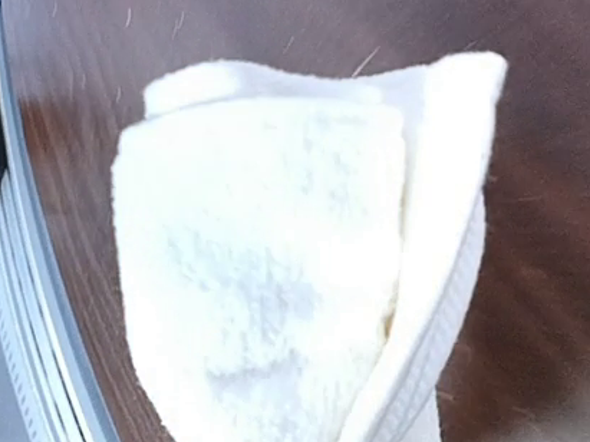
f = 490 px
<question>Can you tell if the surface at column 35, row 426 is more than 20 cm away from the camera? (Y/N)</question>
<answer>Y</answer>
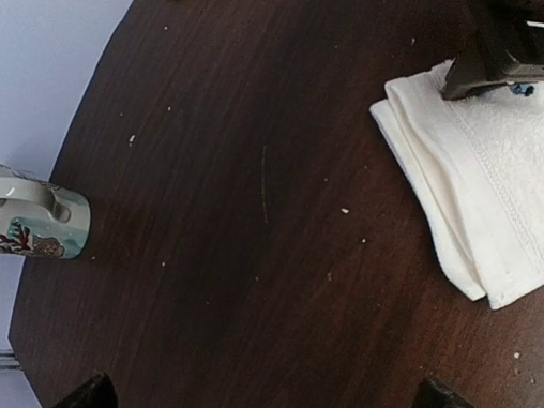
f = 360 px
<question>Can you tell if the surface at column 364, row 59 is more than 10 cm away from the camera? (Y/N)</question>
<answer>Y</answer>
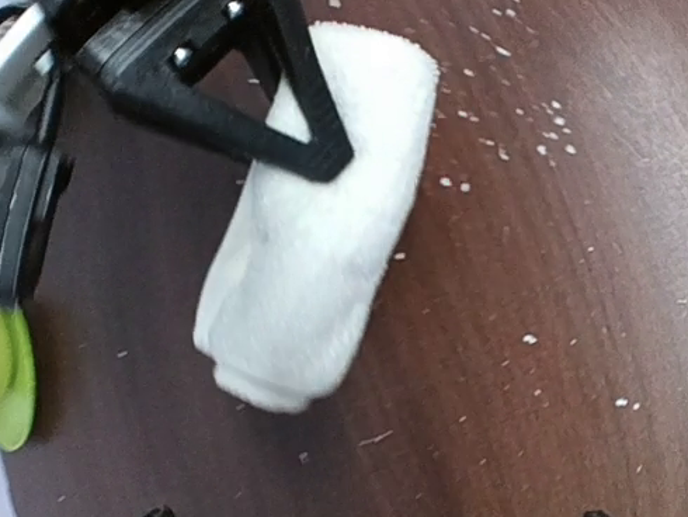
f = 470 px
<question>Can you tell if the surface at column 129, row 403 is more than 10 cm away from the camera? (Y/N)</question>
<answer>Y</answer>
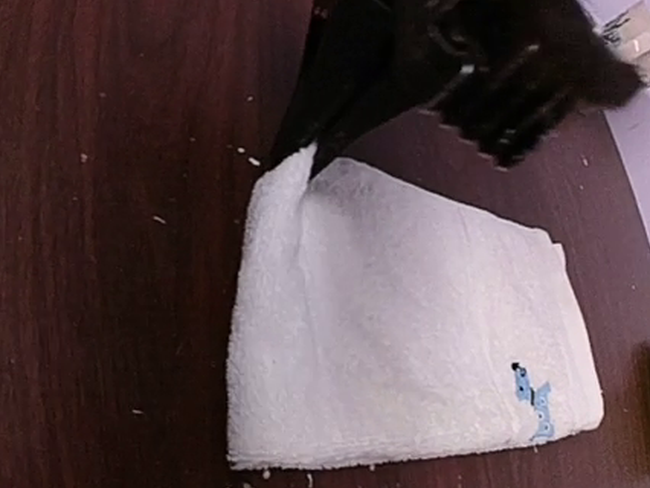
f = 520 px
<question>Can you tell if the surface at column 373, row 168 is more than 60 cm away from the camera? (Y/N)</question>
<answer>N</answer>
